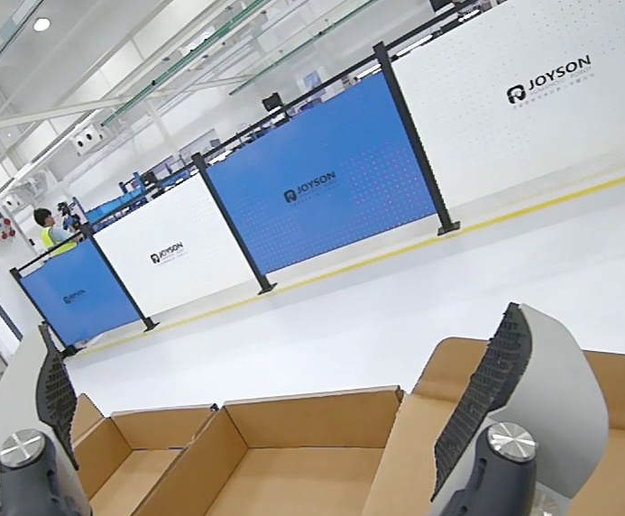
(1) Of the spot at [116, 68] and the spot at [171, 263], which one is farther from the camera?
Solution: The spot at [116, 68], I'd say.
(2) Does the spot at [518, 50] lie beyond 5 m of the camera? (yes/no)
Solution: no
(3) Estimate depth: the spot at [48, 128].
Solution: It's about 4.75 m away.
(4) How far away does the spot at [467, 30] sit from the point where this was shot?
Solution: Estimated at 2.22 m.
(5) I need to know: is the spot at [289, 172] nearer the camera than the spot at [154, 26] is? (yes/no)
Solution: yes
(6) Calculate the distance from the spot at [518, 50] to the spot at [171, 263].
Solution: Best guess: 2.49 m.
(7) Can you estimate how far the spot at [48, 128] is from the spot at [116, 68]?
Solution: 1.02 m or so.
